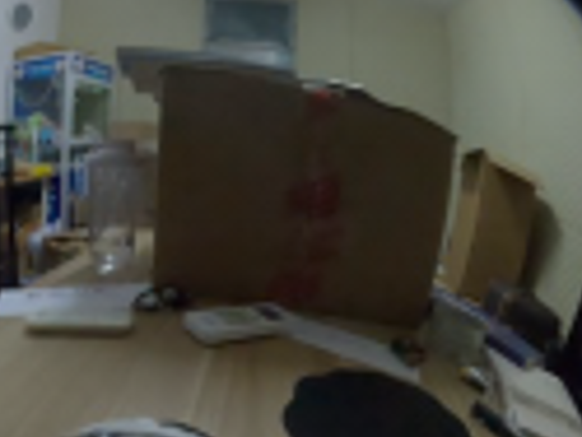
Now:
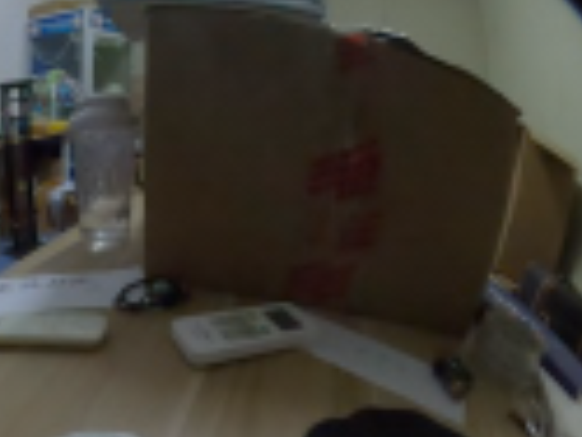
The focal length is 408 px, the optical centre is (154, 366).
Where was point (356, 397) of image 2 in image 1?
[330, 363]
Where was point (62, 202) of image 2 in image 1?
[42, 245]
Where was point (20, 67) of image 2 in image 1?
[5, 110]
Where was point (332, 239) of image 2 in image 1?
[304, 253]
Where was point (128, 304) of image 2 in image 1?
[144, 306]
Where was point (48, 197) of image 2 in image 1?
[29, 240]
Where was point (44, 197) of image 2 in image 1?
[24, 240]
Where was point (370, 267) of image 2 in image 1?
[334, 274]
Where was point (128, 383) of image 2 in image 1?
[156, 355]
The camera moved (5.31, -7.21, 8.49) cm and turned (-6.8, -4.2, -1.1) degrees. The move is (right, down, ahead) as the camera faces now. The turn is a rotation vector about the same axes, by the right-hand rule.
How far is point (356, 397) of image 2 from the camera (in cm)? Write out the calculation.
Same point in image 1: (330, 363)
Lens distortion: too large to triangulate
Estimated depth: about 30.7 cm
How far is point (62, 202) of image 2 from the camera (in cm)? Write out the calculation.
Same point in image 1: (42, 245)
Lens distortion: too large to triangulate
Estimated depth: about 249.5 cm
